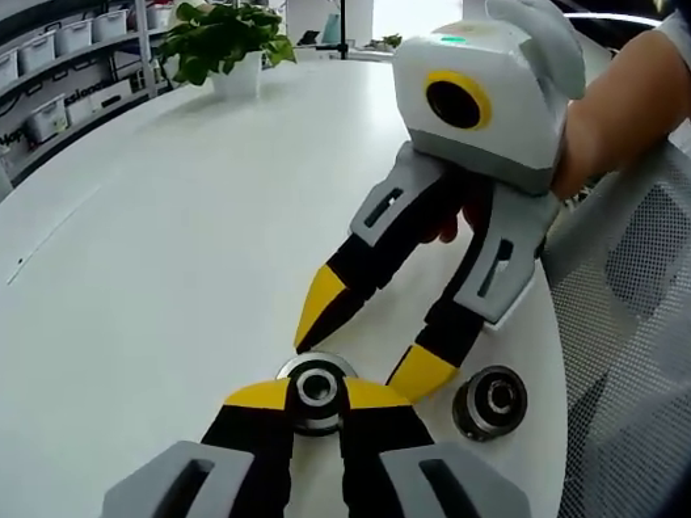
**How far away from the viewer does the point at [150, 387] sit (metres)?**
0.125

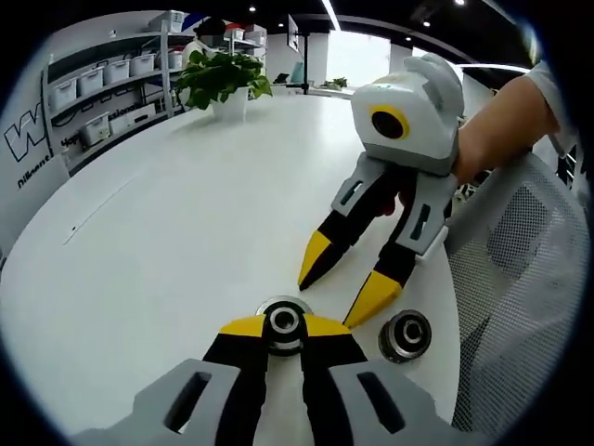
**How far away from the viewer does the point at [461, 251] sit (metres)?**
0.190

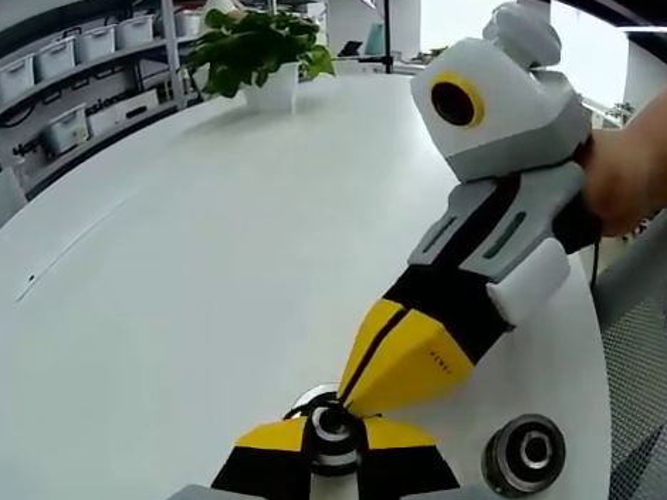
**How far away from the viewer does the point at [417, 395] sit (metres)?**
0.094

